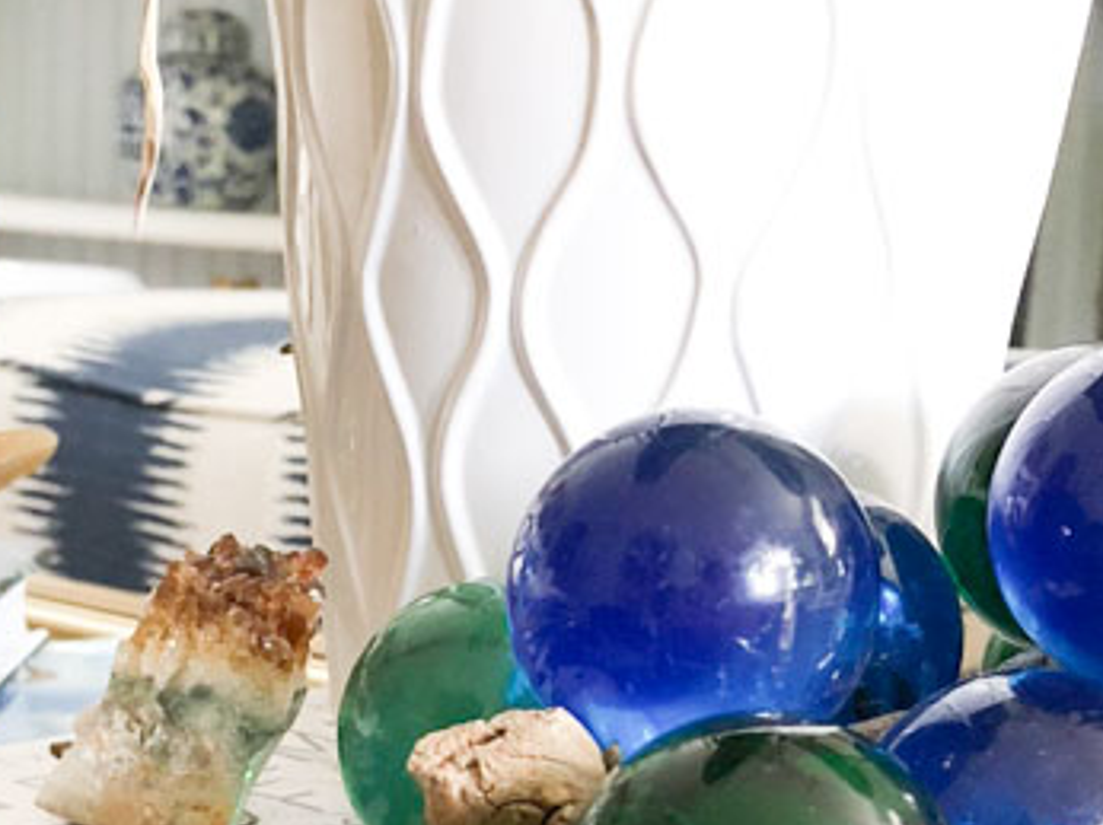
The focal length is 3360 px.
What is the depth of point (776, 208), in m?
0.639
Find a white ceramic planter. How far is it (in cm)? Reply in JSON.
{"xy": [645, 157], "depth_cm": 63.6}
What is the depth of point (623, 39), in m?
0.630
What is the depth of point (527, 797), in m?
0.521
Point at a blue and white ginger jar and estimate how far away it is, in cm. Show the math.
Location: (208, 116)
Edge pixels: (192, 7), (221, 211)
Size in the image = sqrt((221 - 192)**2 + (211 - 7)**2) = 206 px
Actual size ~ 17.6 cm
Distance = focal length * actual size / size in the image = 3360 * 17.6 / 206 = 287.1 cm
